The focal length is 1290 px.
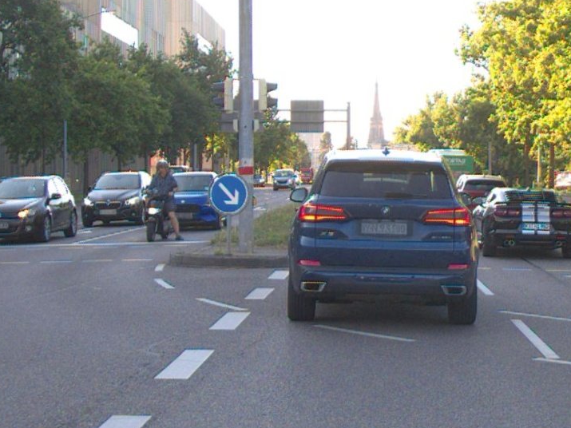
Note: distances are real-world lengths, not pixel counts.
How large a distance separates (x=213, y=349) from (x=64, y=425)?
10.6 feet

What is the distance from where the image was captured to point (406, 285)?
39.8 feet

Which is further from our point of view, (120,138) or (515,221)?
(120,138)

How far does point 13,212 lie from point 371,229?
18.2 metres

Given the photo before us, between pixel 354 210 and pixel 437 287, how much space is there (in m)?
1.05

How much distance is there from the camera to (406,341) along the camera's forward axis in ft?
39.3

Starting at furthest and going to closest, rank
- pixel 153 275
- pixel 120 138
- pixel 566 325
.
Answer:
pixel 120 138 > pixel 153 275 > pixel 566 325

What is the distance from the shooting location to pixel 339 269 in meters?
12.3

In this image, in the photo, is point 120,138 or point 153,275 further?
point 120,138

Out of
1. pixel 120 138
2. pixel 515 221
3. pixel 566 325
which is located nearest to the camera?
pixel 566 325

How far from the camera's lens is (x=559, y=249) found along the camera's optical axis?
27.7 m

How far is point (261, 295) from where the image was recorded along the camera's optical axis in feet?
53.5

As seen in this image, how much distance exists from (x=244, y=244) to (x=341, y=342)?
12748mm

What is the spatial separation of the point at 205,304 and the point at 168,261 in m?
6.92

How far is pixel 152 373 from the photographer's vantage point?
9961mm

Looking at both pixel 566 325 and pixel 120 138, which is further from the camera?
pixel 120 138

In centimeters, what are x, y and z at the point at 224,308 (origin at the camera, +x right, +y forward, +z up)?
(-69, 1475, -101)

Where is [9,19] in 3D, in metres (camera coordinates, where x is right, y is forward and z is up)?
(-11.53, 55.17, 7.82)

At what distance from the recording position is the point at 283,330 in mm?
12688

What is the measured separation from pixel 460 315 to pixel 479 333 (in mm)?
317

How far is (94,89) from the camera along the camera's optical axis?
7519cm

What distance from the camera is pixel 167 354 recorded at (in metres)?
11.1

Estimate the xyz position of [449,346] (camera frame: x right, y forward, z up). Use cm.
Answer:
(148, 1159, -114)
